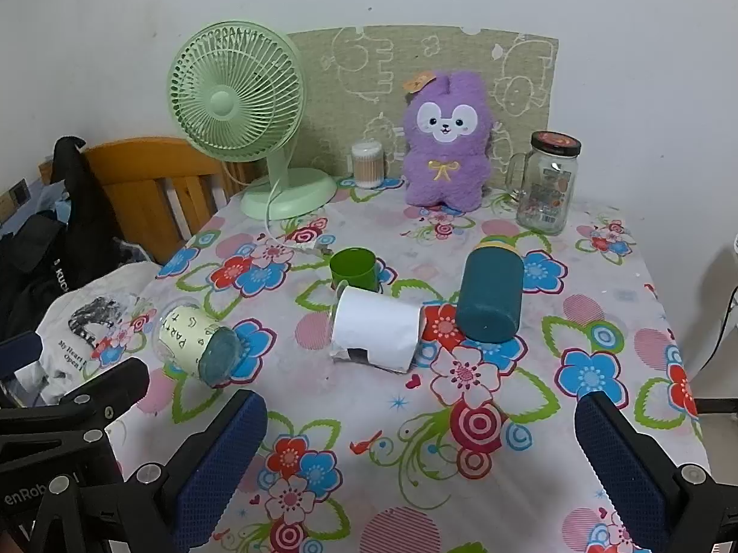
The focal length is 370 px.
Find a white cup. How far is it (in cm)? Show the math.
Pixel: (378, 326)
Edges: (332, 319), (419, 341)
Apparent size = sqrt((419 - 332)^2 + (341 - 319)^2) = 90 px
True size: about 7.7 cm
Distance = focal length * true size / apparent size = 370 * 7.7 / 90 = 31.7 cm
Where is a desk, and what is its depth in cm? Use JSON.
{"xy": [423, 511], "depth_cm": 24.8}
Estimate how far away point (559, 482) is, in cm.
26.1
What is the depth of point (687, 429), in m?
0.283
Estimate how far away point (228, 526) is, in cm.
22.3
